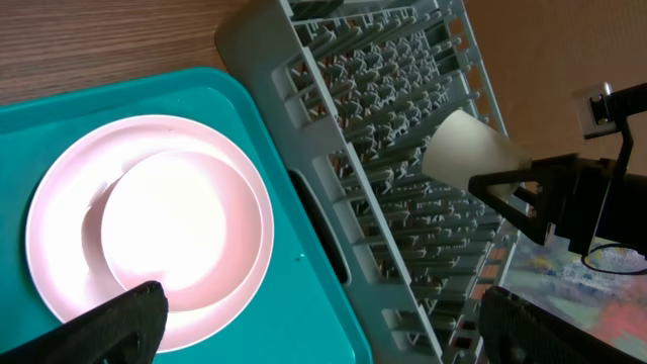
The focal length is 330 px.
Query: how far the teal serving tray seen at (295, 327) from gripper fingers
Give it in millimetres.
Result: About 282mm from the teal serving tray seen at (295, 327).
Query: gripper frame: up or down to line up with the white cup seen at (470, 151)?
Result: In the end effector's frame, the vertical direction toward the white cup seen at (470, 151) is down.
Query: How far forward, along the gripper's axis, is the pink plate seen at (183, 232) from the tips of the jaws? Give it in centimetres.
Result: Something like 16.4cm.
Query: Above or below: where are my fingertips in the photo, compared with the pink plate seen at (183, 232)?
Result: In the photo, the fingertips are below the pink plate seen at (183, 232).
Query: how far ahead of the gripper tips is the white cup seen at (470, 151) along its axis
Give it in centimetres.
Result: 23.1cm.
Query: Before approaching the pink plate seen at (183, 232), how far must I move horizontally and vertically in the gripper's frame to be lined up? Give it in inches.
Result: To center the pink plate seen at (183, 232) on the tool axis, the gripper moves 4.8in left and 3.6in down.
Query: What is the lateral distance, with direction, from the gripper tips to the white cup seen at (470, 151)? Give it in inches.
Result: Approximately 5.6in right.
